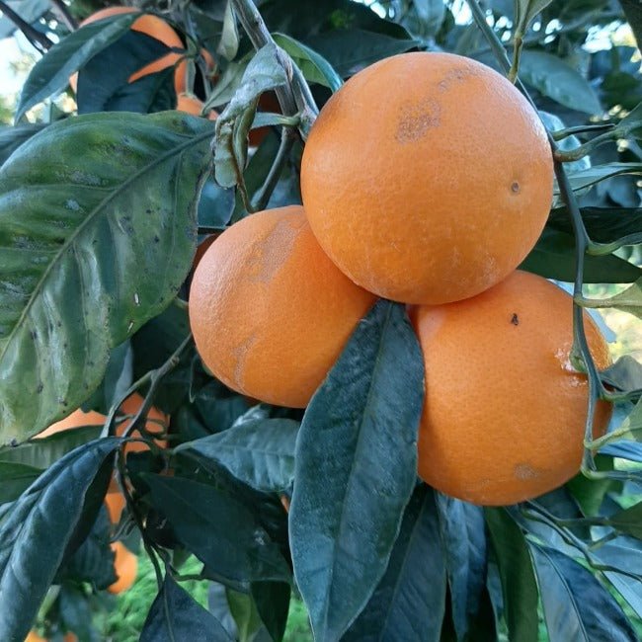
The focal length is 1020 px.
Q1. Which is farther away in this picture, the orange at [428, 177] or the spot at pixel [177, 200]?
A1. The spot at pixel [177, 200]

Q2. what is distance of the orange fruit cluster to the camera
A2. 29.6cm

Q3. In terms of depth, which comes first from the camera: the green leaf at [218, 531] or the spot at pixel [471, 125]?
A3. The spot at pixel [471, 125]

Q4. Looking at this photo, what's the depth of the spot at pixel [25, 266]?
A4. 32.0cm

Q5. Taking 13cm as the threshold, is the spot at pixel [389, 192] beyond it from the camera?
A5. Yes

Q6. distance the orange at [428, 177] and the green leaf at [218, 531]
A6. 20.1cm

